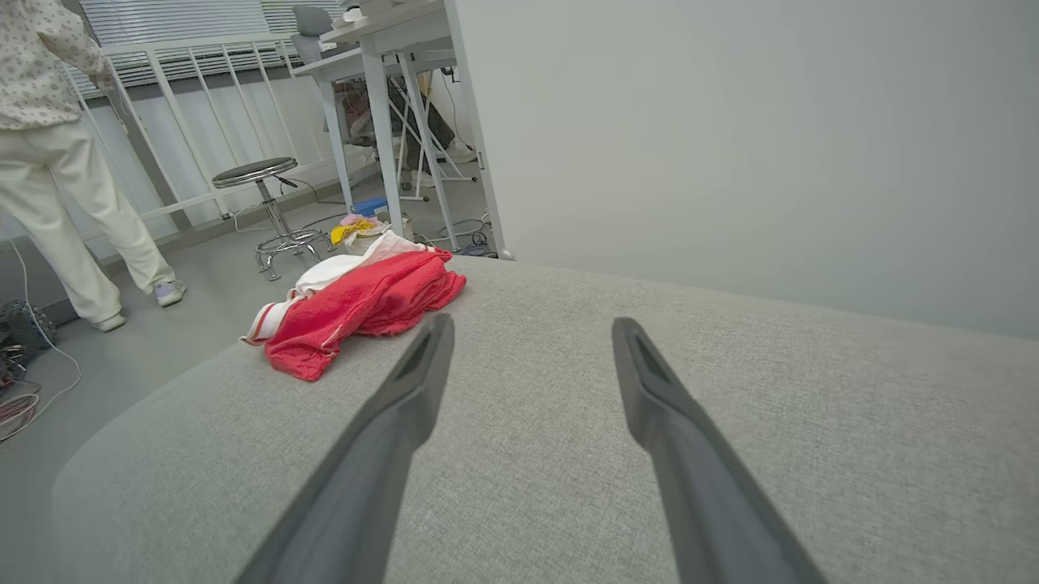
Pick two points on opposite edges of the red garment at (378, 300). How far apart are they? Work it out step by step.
Actual size ≈ 19.1 cm
Edge pixels: (269, 359), (443, 266)
Size in pixels = √((443 − 269)² + (359 − 266)²) = 197 px
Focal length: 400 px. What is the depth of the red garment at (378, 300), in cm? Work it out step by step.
Depth = focal length × actual size ÷ size in pixels = 400 × 19.1 ÷ 197 = 38.8 cm
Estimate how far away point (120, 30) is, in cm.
203.9
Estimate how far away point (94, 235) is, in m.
2.030
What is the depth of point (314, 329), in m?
0.388
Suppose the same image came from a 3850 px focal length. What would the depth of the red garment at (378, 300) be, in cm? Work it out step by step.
Depth = focal length × actual size ÷ size in pixels = 3850 × 19.1 ÷ 197 = 373.3 cm
